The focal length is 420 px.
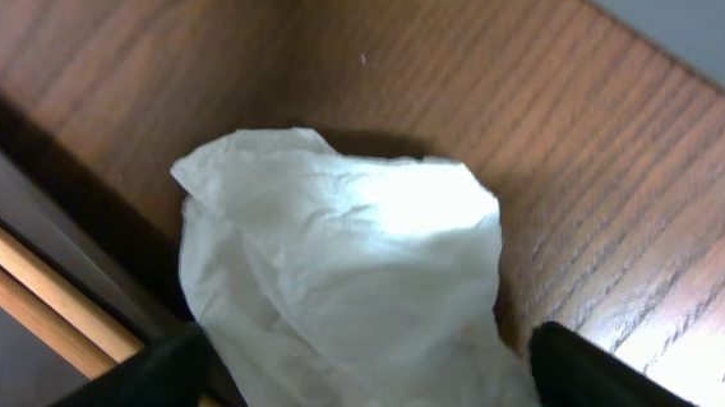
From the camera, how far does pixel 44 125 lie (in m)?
0.141

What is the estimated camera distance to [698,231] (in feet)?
0.317

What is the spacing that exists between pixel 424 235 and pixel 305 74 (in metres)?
0.063

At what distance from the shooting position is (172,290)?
0.127 m

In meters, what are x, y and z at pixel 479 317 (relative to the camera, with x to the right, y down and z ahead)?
(0.026, 0.025, 0.090)

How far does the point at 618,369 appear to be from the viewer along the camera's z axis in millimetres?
69

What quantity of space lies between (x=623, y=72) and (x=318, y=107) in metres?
0.081

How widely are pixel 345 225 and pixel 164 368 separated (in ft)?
0.139

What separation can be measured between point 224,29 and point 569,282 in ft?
0.402

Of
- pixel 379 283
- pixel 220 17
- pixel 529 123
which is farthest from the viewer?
pixel 220 17

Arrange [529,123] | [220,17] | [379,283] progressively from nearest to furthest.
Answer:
[379,283], [529,123], [220,17]

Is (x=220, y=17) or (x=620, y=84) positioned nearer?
(x=620, y=84)

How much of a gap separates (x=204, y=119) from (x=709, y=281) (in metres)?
0.142

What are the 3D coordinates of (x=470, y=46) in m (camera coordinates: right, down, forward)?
(0.029, -0.042, 0.110)

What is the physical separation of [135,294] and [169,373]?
0.058 metres

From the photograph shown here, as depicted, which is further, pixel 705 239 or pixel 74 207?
pixel 74 207

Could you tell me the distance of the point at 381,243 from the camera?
8.5 cm

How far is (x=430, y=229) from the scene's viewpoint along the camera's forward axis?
0.087 metres

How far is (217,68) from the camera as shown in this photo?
0.128 m

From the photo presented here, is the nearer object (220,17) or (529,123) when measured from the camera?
(529,123)

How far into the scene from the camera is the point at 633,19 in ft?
0.329

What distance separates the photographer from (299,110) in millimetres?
121

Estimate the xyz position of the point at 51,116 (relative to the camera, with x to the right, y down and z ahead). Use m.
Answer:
(-0.105, -0.029, 0.141)
